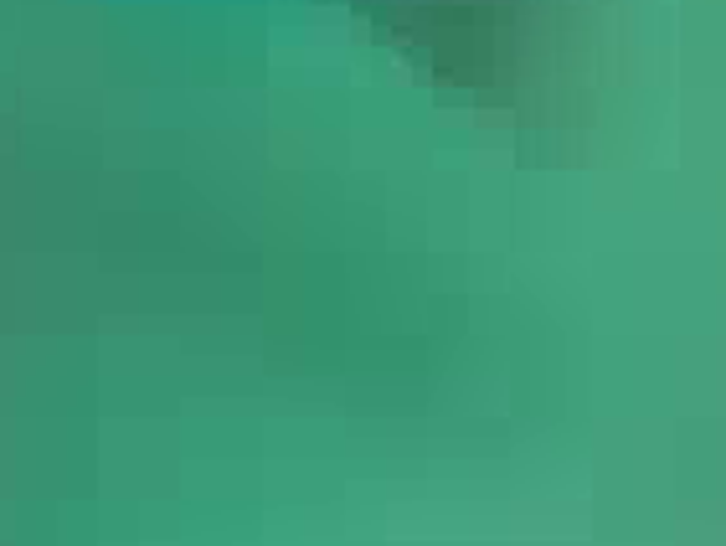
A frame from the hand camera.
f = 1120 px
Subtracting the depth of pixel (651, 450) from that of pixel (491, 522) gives -5 cm.
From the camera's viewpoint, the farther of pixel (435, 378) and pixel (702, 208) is pixel (702, 208).
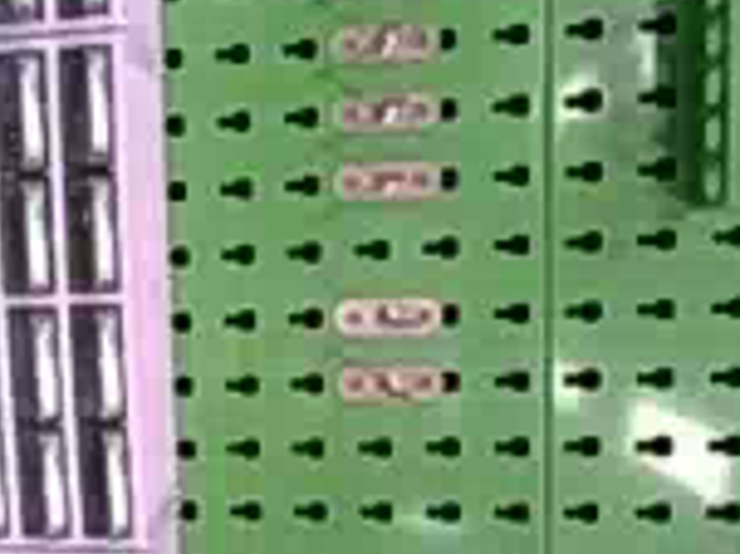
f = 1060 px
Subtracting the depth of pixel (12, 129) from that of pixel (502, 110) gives 16 cm.
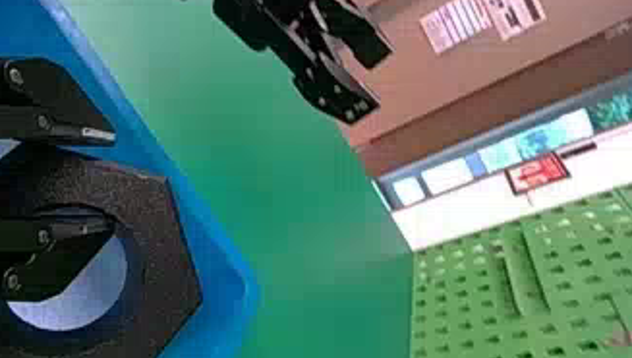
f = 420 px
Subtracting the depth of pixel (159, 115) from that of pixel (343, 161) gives 53 cm.
